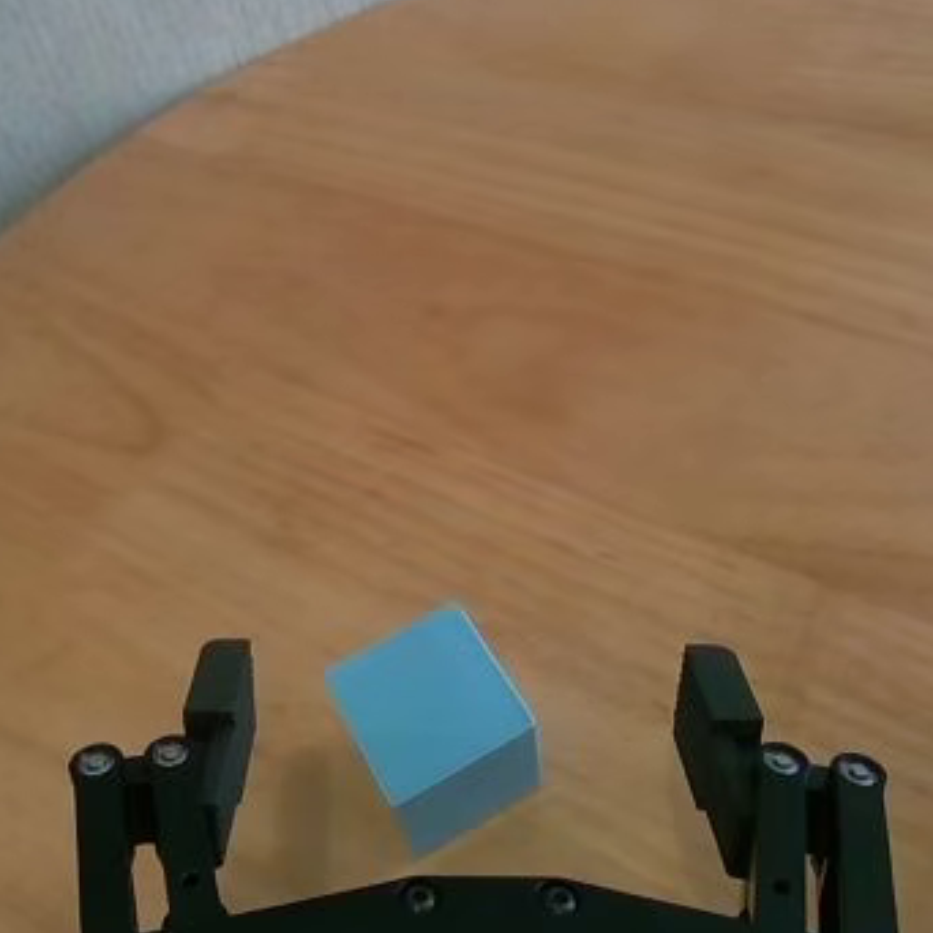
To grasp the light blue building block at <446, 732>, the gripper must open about 30 millimetres.
